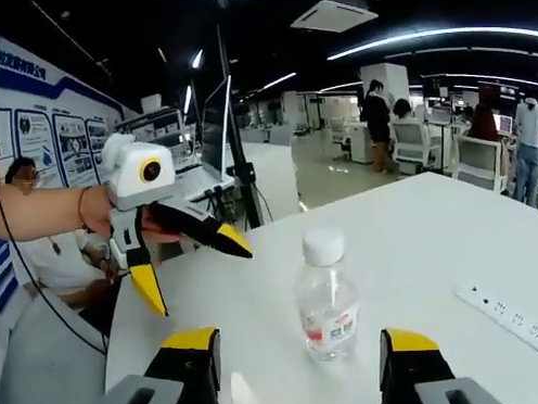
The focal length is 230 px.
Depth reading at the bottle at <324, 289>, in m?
about 0.181 m
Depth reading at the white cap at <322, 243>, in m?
about 0.169 m
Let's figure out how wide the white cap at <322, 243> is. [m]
about 0.032 m
